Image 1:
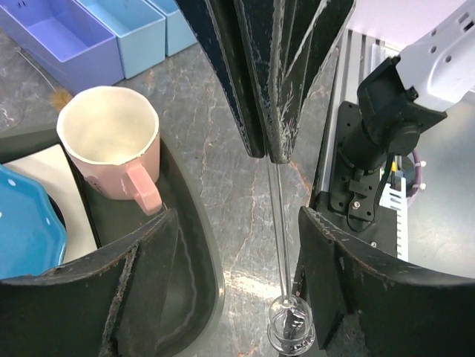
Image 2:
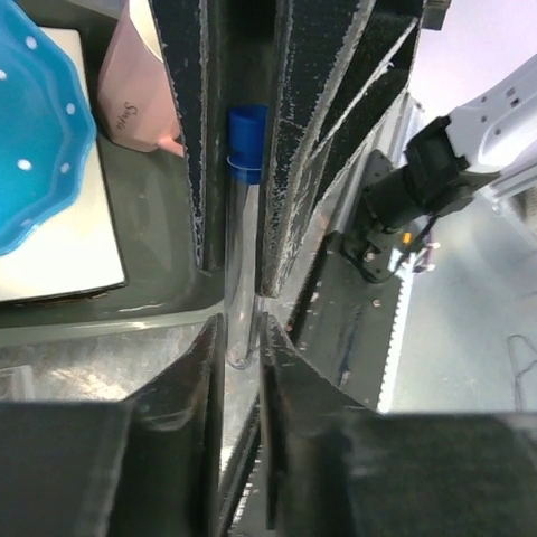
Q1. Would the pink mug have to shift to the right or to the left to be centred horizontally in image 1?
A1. right

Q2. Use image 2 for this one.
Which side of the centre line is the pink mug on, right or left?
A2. left

